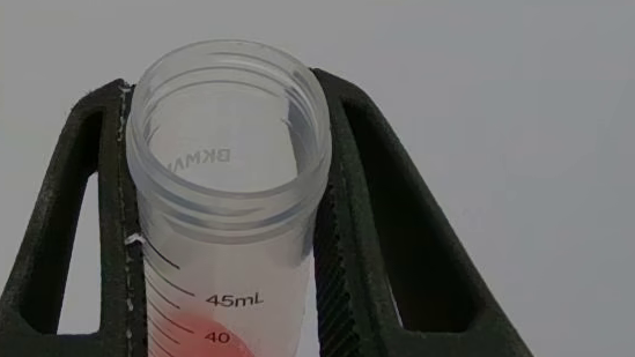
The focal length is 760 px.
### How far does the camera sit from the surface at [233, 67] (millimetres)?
119 millimetres

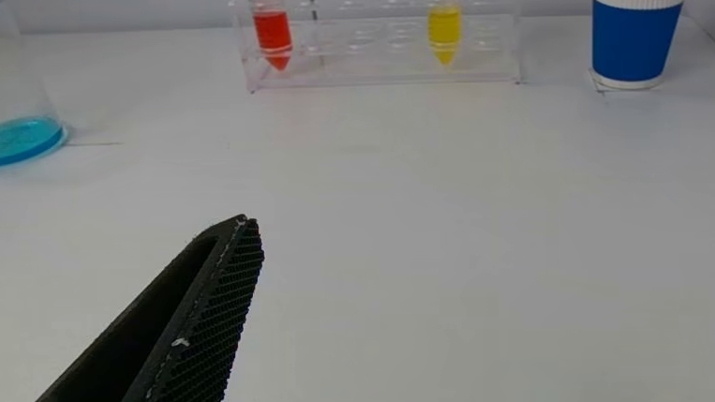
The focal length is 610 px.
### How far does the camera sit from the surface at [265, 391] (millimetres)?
276 millimetres

